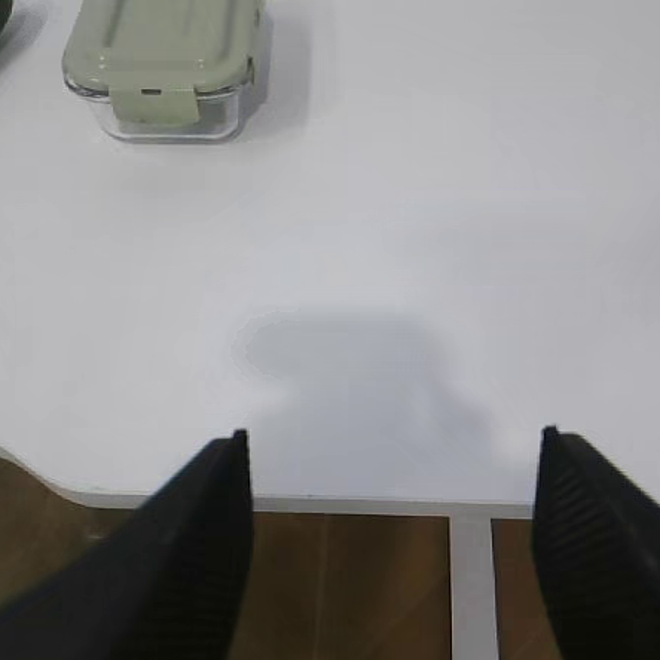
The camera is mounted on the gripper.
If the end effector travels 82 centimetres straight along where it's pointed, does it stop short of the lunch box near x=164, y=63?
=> No
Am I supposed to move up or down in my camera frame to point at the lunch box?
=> Up
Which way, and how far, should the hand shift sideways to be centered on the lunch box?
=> 11.8 centimetres left
